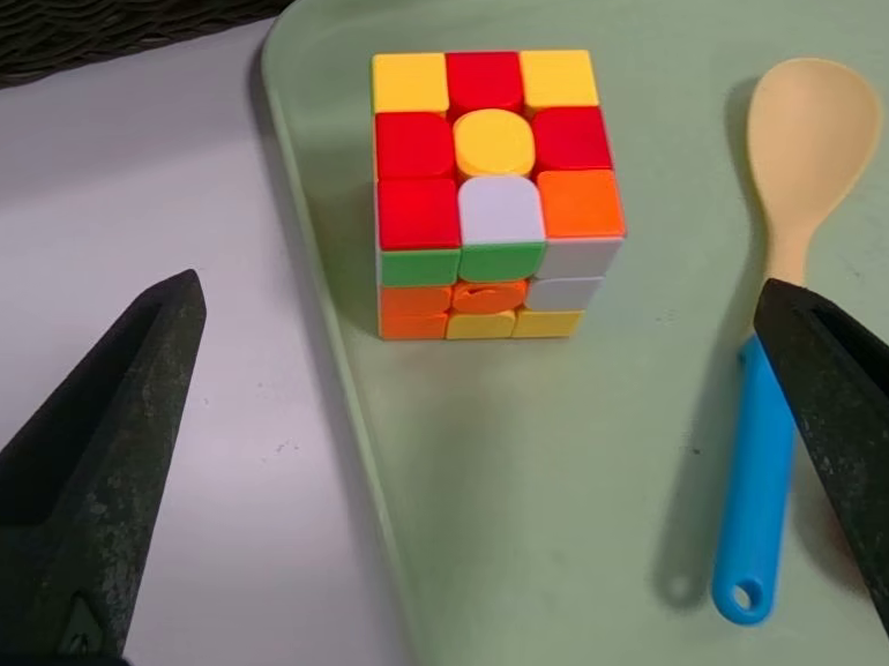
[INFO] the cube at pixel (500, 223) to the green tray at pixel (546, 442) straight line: 69 millimeters
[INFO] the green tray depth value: 203 millimeters
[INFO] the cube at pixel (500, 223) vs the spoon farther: the spoon
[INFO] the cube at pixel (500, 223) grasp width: 56 millimeters
